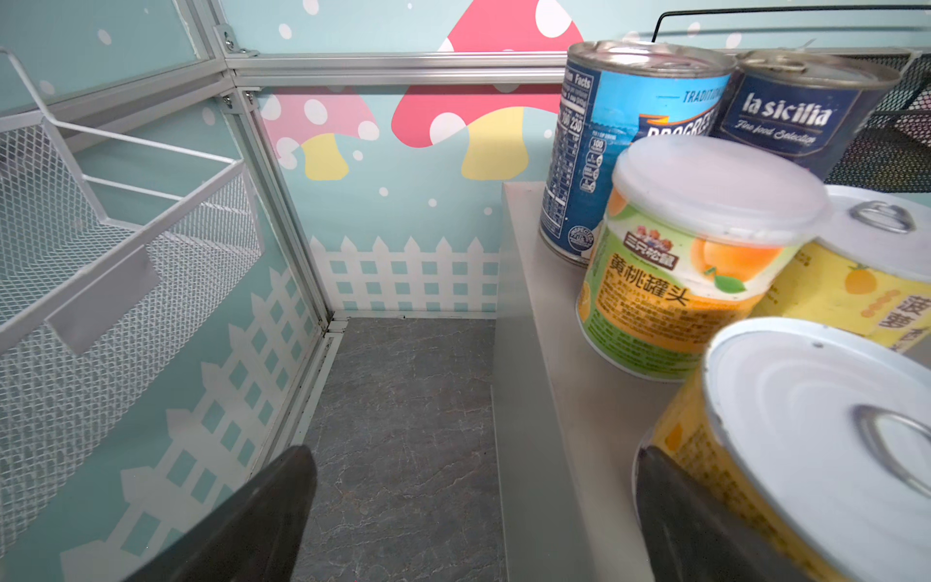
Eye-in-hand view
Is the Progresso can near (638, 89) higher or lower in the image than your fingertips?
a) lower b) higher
b
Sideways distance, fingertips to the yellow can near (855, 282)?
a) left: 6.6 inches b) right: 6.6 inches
b
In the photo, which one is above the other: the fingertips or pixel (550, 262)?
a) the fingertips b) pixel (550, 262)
b
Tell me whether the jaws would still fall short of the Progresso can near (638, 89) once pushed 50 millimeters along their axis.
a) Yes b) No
a
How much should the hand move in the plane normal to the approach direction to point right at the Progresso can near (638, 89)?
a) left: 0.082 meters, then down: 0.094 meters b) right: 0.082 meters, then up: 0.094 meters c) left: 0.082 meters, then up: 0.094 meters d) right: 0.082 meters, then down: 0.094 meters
b
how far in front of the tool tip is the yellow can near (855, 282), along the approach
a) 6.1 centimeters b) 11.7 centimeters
a
